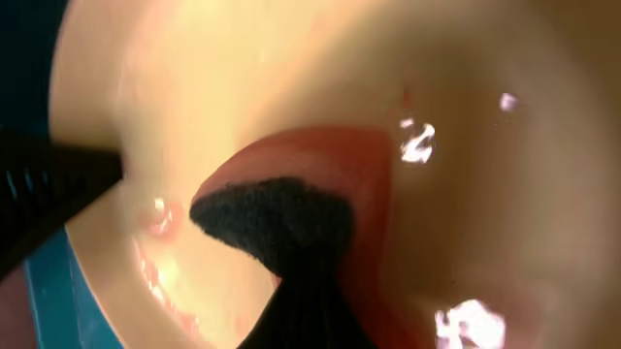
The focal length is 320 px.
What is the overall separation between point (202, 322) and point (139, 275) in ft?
0.128

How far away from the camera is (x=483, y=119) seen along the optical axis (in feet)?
0.248

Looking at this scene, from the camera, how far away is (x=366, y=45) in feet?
0.270

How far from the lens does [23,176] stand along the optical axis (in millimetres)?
105

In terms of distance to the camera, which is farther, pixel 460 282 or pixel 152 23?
pixel 152 23

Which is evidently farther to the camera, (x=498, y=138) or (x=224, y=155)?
(x=224, y=155)

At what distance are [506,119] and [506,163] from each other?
0.011 metres

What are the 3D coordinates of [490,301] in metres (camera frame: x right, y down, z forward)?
(0.048, 0.034, 0.082)

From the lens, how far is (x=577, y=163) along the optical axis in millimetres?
72

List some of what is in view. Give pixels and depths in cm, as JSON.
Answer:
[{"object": "sponge", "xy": [330, 166], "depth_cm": 9.1}]

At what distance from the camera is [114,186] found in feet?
0.457

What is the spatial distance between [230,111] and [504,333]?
105 millimetres

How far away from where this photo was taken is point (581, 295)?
2.94 inches

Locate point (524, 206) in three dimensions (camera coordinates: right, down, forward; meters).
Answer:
(0.052, 0.008, 0.075)

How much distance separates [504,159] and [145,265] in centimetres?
15.1

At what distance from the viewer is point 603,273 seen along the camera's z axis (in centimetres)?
7.2

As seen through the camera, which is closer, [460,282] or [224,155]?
[460,282]

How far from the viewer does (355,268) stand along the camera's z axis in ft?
0.305
